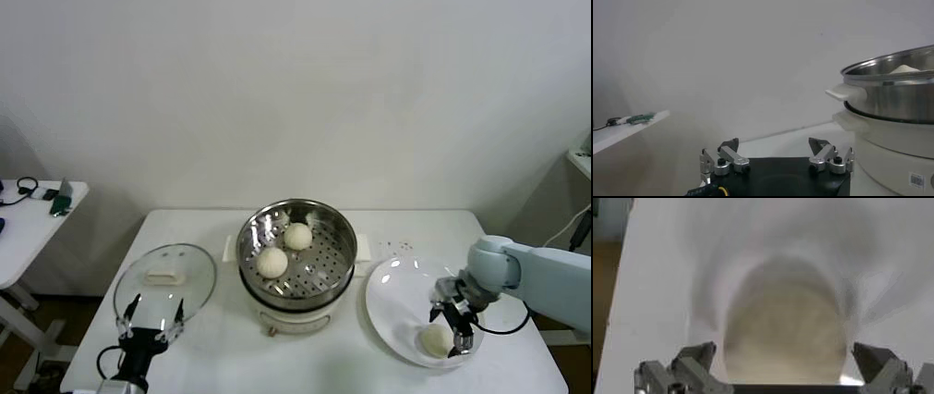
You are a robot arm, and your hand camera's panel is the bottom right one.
**Question:** camera-to-spot at (601, 278) minus camera-to-spot at (740, 213)?
**Answer:** 32.0 inches.

**Question:** Camera distance of the spot at (919, 232)?
**Answer:** 9.8 inches.

**Question:** I'd like the distance from the camera to the bun at (786, 320).
**Answer:** 9.4 inches.

**Question:** Is the spot at (897, 292) at less than 5 inches from the camera?
**Answer:** No.

